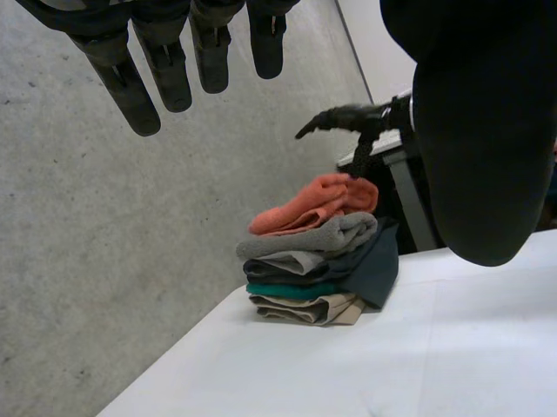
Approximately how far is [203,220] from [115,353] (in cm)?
38.2

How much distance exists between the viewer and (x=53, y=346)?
1.863 feet

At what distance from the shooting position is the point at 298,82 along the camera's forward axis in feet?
5.303

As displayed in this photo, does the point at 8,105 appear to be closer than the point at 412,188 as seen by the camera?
Yes

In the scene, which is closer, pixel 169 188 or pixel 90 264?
pixel 90 264

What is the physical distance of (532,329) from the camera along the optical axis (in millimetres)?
382

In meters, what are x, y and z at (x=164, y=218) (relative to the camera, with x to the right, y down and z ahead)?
(-0.275, 0.017, 0.813)

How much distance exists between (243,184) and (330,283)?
1.987 feet

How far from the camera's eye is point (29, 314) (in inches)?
21.68

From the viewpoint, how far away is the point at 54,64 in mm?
684

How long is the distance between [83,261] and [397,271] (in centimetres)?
58.1

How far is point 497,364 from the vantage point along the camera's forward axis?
356mm

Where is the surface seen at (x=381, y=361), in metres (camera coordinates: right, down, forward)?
(0.129, 0.191, 0.429)

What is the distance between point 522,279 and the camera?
474 millimetres

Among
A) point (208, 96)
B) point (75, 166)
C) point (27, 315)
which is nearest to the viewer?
point (27, 315)

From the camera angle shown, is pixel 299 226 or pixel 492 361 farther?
pixel 299 226

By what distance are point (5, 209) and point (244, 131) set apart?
74.5cm

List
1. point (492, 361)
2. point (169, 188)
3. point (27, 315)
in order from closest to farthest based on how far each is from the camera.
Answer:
point (492, 361)
point (27, 315)
point (169, 188)

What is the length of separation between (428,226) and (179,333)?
1.302m

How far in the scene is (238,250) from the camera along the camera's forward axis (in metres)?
0.628

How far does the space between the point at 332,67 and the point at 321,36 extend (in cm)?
19.4

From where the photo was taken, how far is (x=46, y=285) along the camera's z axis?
581mm

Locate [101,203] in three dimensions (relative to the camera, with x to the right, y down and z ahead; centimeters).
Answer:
(-36.4, -1.6, 69.6)
